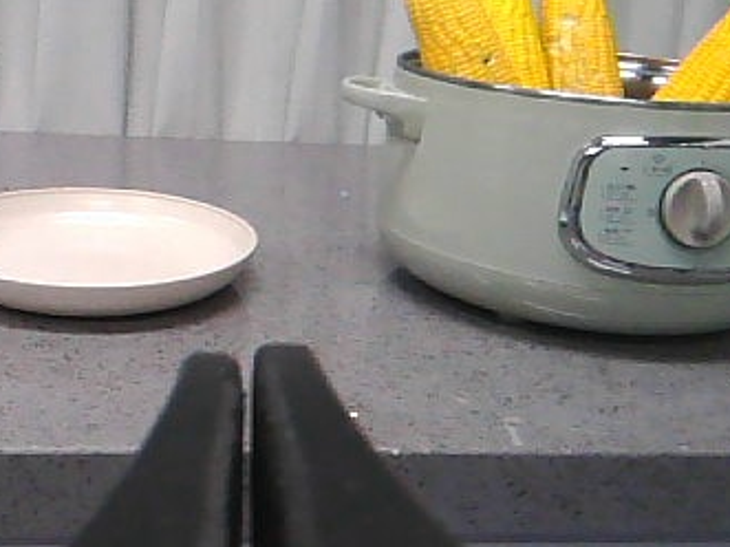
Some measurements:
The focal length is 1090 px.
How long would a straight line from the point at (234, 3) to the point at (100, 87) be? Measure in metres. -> 0.152 metres
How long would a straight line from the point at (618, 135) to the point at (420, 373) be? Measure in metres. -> 0.153 metres
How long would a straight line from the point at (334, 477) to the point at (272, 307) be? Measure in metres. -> 0.529 metres
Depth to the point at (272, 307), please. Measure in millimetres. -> 617 millimetres
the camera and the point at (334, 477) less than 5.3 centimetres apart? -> no
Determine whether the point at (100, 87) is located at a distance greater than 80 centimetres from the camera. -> yes
